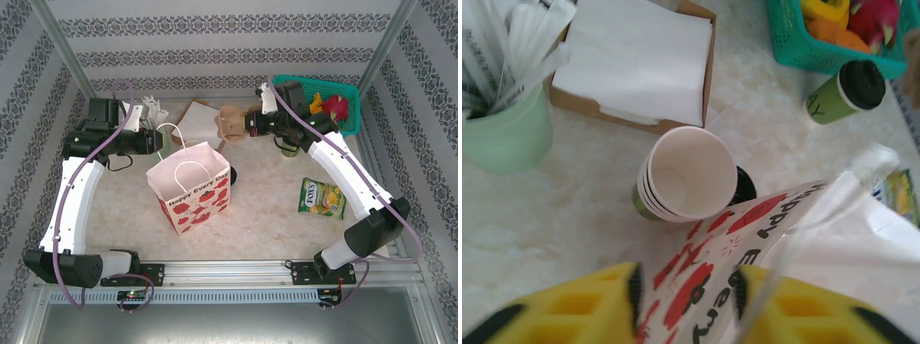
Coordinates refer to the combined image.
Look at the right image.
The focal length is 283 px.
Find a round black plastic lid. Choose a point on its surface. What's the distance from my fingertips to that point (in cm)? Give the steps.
Where the fingertips would meet: pixel (688, 277), depth ≈ 9.4 cm
Round black plastic lid: pixel (863, 84), depth ≈ 44.4 cm
Ahead = object depth − fingertip depth = 44.4 − 9.4 = 35.0 cm
Right of the fingertips ≈ 28.2 cm
Down from the fingertips ≈ -17.7 cm
Distance = √(ahead² + right² + down²) = √(35.0² + 28.2² + (-17.7)²) = 48.3 cm
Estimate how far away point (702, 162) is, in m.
0.32
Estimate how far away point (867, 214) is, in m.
0.19
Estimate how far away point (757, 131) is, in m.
0.50
